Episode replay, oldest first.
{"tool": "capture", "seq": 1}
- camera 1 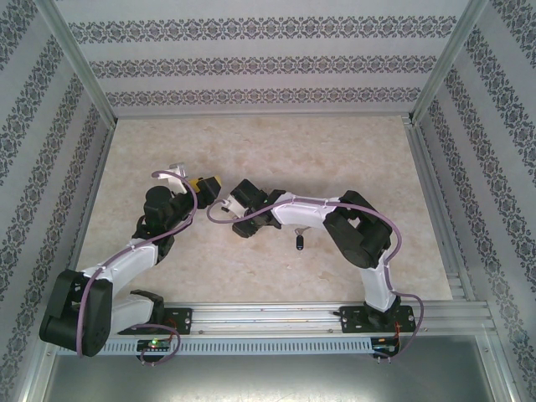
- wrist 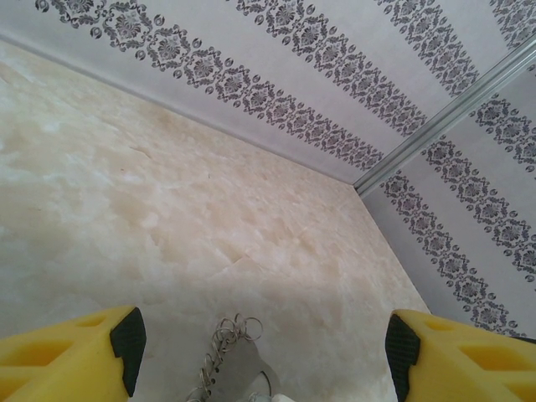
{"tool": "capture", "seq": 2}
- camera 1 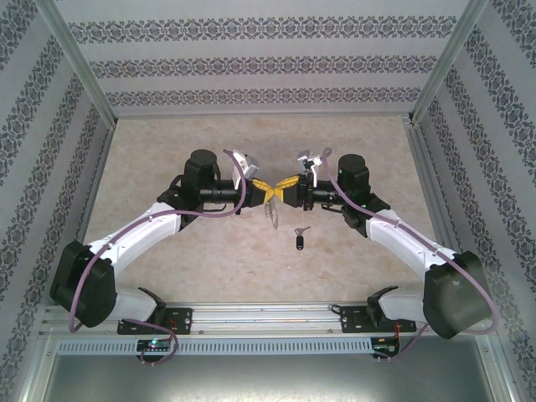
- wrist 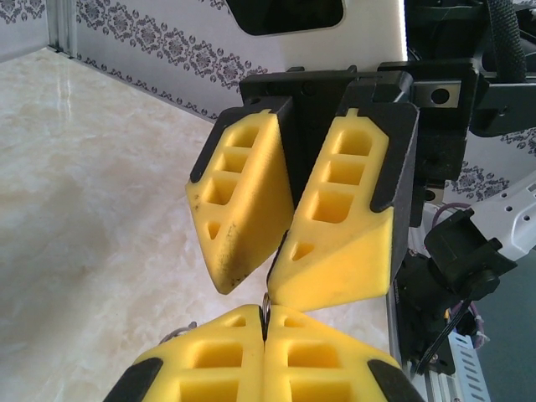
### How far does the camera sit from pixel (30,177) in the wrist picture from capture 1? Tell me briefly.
It's roughly 28.2 centimetres from the lens.

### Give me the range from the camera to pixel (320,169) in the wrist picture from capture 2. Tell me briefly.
The camera is 10.0 centimetres from pixel (320,169) in the wrist picture from capture 2.

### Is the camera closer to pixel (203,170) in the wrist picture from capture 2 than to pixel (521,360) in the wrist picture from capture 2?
yes

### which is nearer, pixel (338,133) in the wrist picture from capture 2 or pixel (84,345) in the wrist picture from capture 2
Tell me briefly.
Pixel (338,133) in the wrist picture from capture 2 is closer.

